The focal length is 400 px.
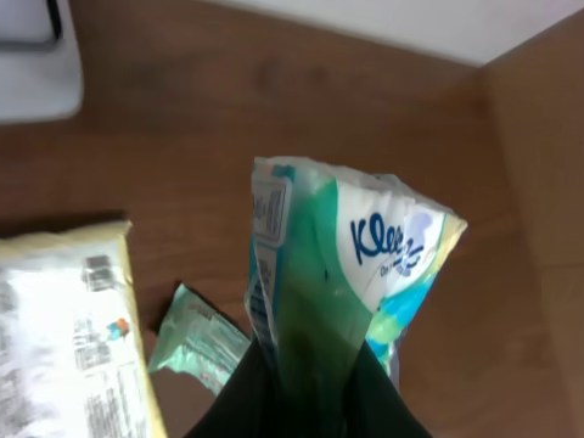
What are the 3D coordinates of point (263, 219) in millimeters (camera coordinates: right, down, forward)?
(-6, 0, 80)

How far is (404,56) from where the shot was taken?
68.1 centimetres

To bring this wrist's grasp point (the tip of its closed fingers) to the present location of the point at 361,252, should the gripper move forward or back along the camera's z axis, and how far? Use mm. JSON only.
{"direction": "back", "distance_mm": 20}

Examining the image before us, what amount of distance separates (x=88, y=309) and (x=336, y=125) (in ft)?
1.248

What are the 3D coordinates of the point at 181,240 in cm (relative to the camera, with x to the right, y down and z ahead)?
(-10.4, 2.0, 37.8)

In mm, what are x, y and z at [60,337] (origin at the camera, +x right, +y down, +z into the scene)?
(-160, 82, 274)

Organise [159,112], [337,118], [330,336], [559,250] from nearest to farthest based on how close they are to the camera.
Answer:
[330,336], [159,112], [337,118], [559,250]

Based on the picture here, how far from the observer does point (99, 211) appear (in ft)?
1.118

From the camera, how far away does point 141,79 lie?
389 millimetres

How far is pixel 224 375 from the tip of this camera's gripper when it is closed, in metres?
0.250

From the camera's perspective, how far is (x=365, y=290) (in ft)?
0.248

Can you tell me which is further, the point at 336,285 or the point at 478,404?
the point at 478,404

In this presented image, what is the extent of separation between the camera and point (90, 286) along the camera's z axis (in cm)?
28.8

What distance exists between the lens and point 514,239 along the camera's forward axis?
769mm

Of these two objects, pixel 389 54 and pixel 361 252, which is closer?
pixel 361 252

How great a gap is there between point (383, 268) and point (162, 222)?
32.2cm

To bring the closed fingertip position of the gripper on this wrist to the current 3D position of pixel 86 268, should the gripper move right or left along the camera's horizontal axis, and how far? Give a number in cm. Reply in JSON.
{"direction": "left", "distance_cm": 15.0}

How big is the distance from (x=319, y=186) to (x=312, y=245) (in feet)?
0.036

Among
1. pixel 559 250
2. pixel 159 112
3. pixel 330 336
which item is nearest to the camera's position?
pixel 330 336

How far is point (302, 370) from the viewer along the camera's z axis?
0.073 meters

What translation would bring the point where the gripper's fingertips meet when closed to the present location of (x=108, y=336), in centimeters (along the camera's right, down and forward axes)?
(-13.5, 5.2, 19.5)

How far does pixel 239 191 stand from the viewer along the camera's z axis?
42.7 centimetres

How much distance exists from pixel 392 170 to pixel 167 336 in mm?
409

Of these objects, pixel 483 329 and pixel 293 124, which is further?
pixel 483 329

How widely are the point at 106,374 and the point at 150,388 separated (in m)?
0.037

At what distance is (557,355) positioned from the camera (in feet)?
2.481

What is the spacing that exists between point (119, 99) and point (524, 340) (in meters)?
0.755
